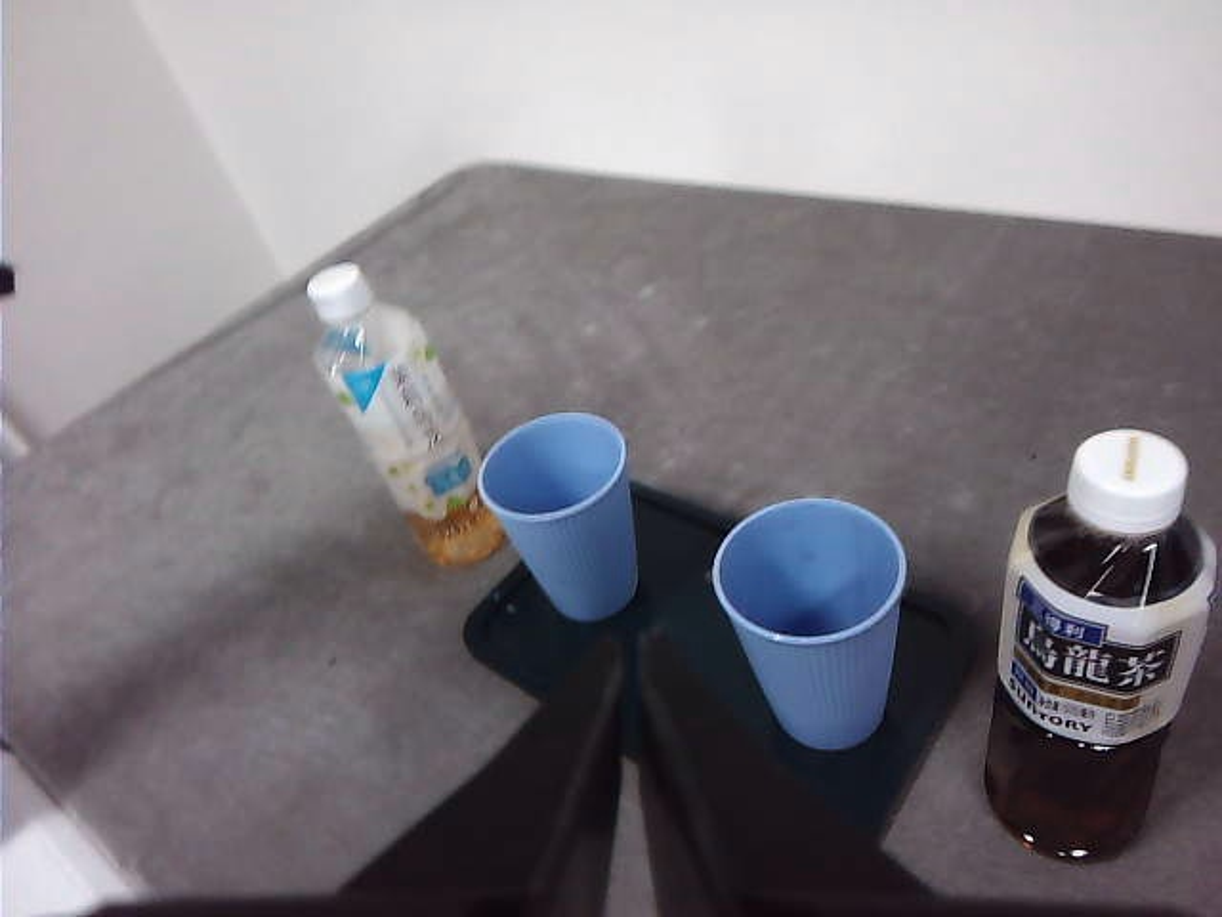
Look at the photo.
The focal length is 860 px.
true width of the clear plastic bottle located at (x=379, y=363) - 6 cm
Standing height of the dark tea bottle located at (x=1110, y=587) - 21 cm
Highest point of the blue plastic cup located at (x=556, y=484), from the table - 10 cm
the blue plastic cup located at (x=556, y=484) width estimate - 7 cm
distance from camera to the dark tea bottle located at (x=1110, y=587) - 27 cm
